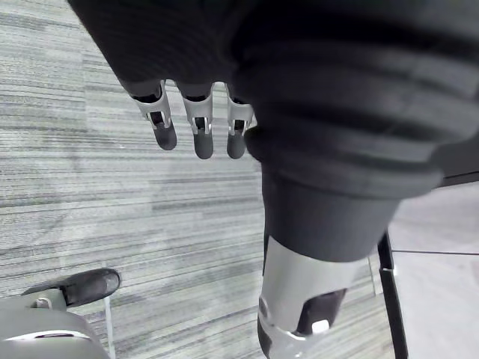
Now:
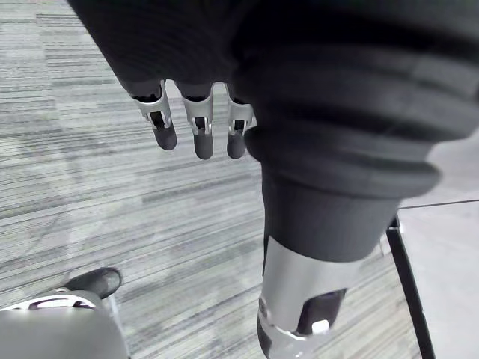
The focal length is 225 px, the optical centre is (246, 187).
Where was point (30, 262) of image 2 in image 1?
[34, 253]
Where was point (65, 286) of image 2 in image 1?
[65, 280]
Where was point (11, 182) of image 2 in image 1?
[30, 172]
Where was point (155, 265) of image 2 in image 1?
[154, 273]
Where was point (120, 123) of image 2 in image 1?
[144, 131]
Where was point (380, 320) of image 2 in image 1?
out of view
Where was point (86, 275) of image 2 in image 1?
[87, 273]
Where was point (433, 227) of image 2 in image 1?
[427, 271]
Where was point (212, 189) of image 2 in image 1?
[219, 205]
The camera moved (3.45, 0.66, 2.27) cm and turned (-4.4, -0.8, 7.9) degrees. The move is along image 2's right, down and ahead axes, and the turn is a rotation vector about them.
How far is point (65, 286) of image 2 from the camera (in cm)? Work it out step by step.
Match in image 1: (65, 280)
Lens distortion: small
Without the rotation = (65, 280) rotated by (4.4, 0.8, -7.9) degrees = (88, 282)
Parallax in x = 88 − 65 = 23 px
Pixels from centre = 88 − 246 = -158 px
Depth = (focal length × move right − pixels from centre × move ahead) ÷ parallax = (225 × 3.45 − (-158) × 2.27) ÷ 23 = (776.25 − (-358.66)) ÷ 23 = 1134.91 ÷ 23 = 49.3 cm
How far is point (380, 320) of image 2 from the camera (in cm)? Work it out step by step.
Match in image 1: out of view, so can't triangulate
Estimated depth ≈ 91.5 cm
